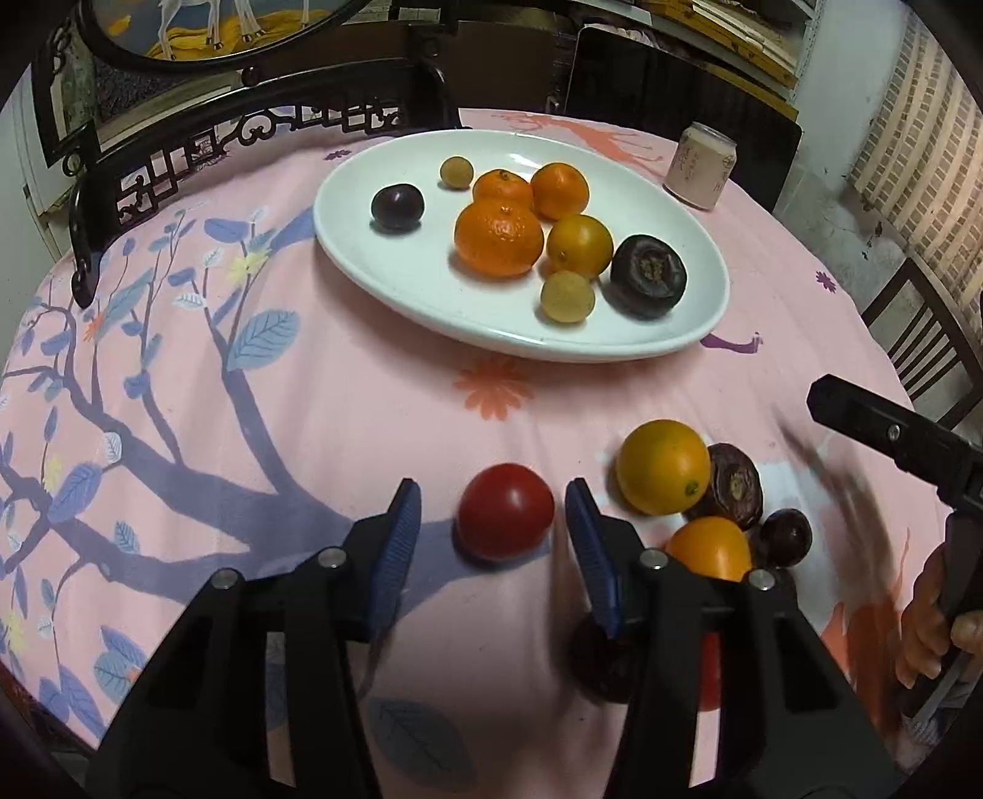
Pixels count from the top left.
Prompt: If a grayscale depth render shows close things white and distant things black, which would be whiter, the orange at column 496, row 236 or the red tomato at column 507, row 509?
[A] the orange [B] the red tomato
Response: B

Prompt: Would the red tomato at column 507, row 509 lead if the red tomato at column 507, row 509 and the orange at column 496, row 236 got reeled in toward the camera together?
[A] yes [B] no
Response: A

